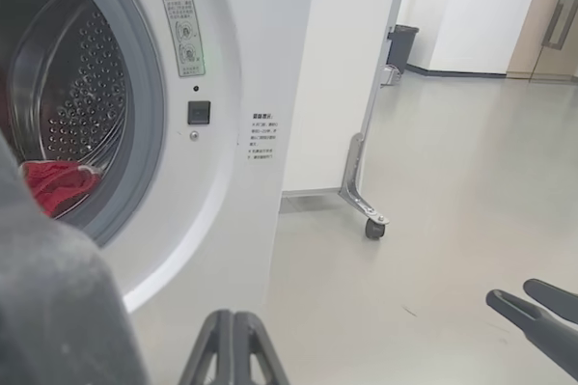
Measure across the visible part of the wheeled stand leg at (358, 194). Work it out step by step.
Actual size ≈ 23.8 cm
Edge pixels: (347, 154), (372, 238)
Size in pixels = √((372 − 347)² + (238 − 154)²) = 88 px
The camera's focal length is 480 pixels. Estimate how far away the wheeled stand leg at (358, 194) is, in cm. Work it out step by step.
Depth = focal length × actual size / size in pixels = 480 × 23.8 / 88 = 129.8 cm
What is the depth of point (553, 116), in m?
2.497
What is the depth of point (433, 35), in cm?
301.7
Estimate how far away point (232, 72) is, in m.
0.397
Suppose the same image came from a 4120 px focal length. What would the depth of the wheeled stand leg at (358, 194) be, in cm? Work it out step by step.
Depth = focal length × actual size / size in pixels = 4120 × 23.8 / 88 = 1114.3 cm
